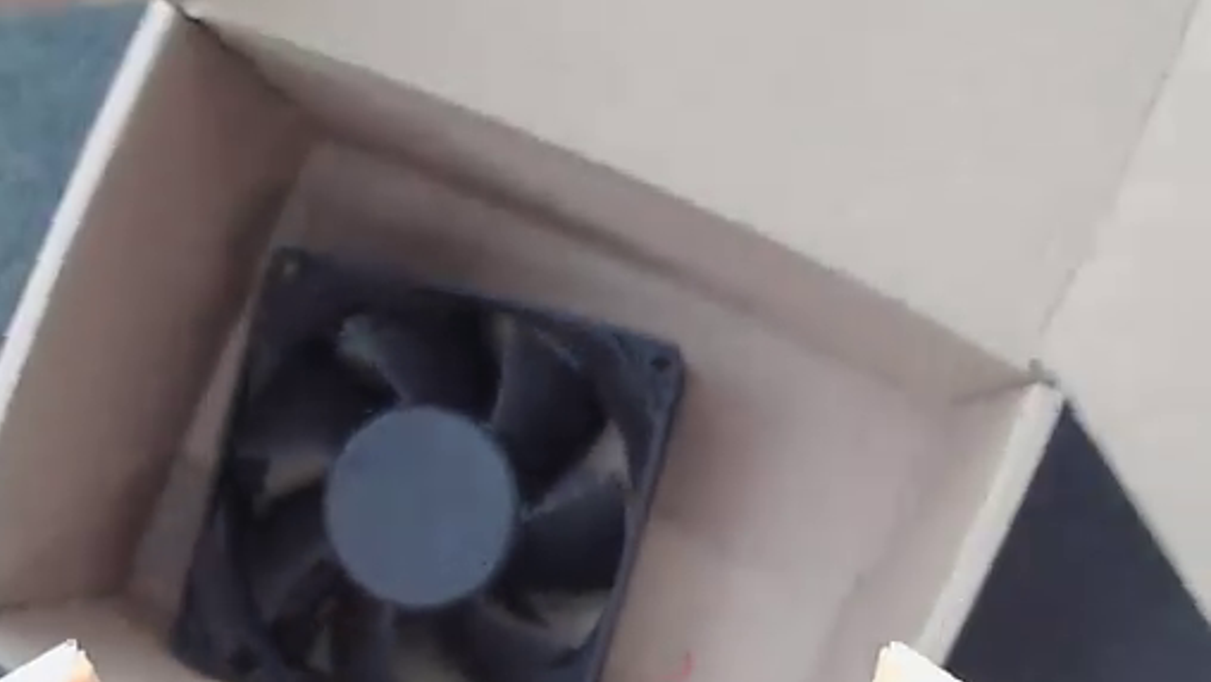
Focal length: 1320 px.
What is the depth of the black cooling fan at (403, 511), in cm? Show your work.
Real size ~ 9.4 cm
Edges: (221, 466), (628, 567)
Size in the image = sqrt((628 - 221)**2 + (567 - 466)**2) = 419 px
Distance = focal length * real size / size in the image = 1320 * 9.4 / 419 = 29.6 cm
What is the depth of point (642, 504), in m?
0.275
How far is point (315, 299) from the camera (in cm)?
28.9
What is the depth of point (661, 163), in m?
0.207
